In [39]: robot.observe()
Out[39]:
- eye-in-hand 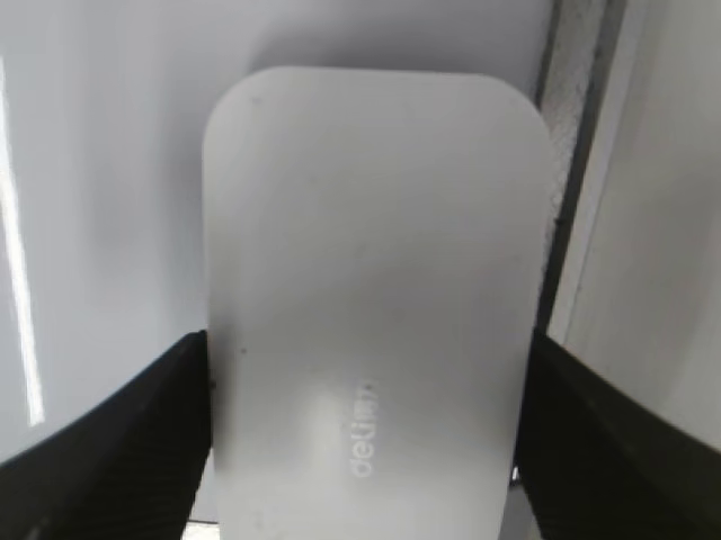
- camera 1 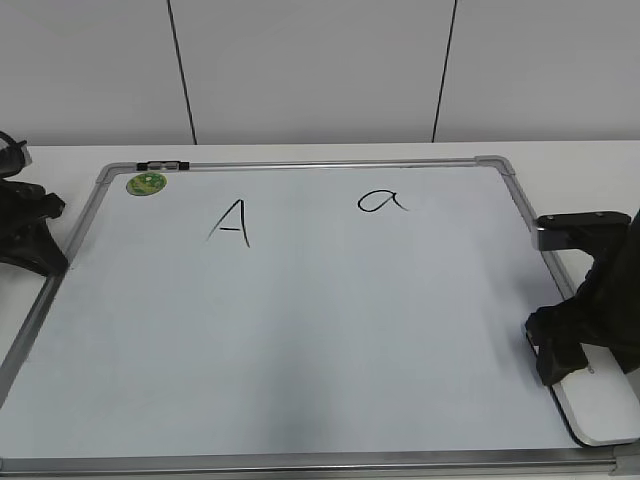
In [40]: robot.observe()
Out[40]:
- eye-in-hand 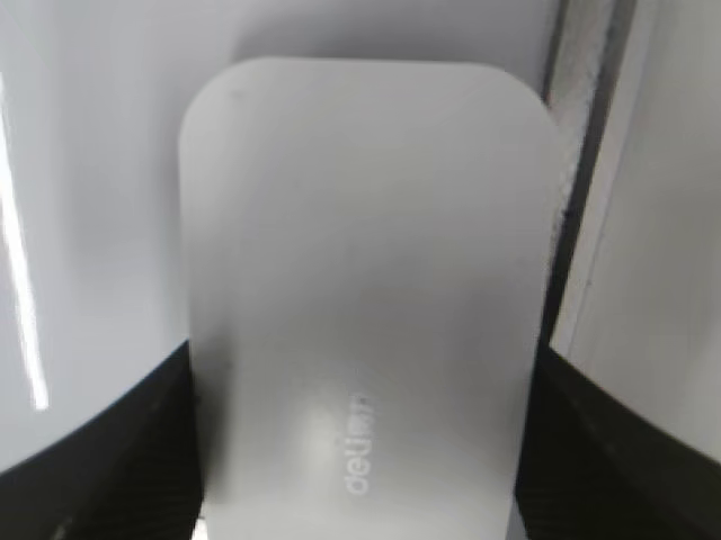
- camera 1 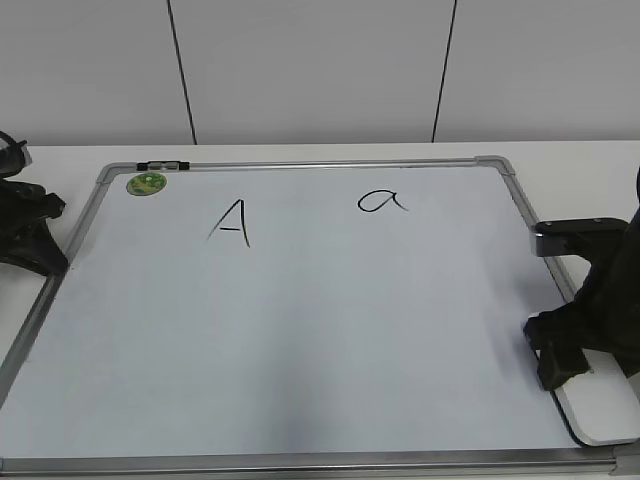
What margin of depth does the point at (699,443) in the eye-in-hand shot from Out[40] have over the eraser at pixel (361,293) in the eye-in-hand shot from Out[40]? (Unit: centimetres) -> 6.5
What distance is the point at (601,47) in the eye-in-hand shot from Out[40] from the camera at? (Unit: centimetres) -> 11.4
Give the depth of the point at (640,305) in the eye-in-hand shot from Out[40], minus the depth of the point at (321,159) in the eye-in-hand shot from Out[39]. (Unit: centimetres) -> 4.8
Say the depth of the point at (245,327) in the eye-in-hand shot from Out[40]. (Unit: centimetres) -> 9.2
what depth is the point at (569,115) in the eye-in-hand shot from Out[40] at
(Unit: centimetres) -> 11.5
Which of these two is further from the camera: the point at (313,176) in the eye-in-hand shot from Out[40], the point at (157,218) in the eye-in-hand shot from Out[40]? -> point at (157,218) in the eye-in-hand shot from Out[40]
